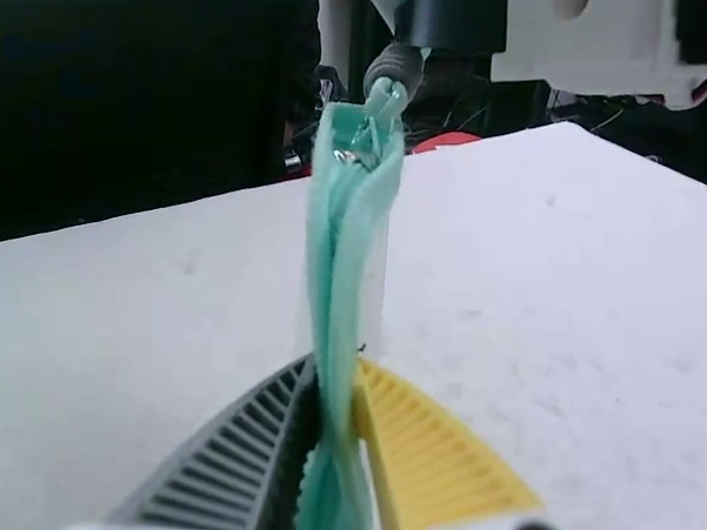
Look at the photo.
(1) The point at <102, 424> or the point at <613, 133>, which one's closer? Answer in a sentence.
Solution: I'd say the point at <102, 424>.
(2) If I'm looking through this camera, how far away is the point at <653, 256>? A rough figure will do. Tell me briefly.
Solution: About 19 inches from the camera.
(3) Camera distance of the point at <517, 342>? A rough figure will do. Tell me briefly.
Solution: Approximately 15 inches.
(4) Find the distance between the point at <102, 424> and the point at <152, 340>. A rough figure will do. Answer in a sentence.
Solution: I'd say 3 inches.
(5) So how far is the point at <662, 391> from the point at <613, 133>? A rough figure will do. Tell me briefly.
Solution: Somewhere around 74 inches.
